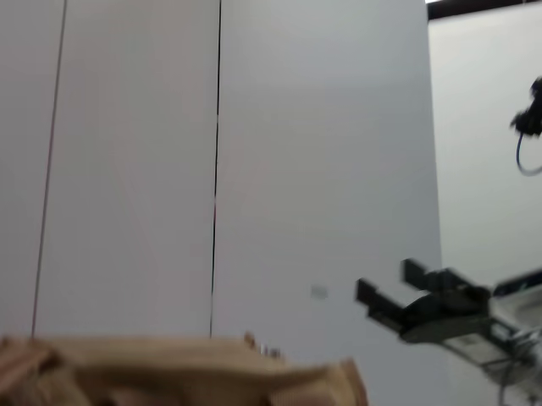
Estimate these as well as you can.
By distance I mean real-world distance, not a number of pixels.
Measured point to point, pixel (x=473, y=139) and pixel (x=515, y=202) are 27.2 cm apart.
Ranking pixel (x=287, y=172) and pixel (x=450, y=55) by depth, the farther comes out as pixel (x=450, y=55).
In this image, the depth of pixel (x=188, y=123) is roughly 89.9 cm.
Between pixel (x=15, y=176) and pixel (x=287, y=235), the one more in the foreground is pixel (x=15, y=176).
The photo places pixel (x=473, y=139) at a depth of 191.7 cm.
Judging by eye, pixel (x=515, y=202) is 185.1 cm from the camera.
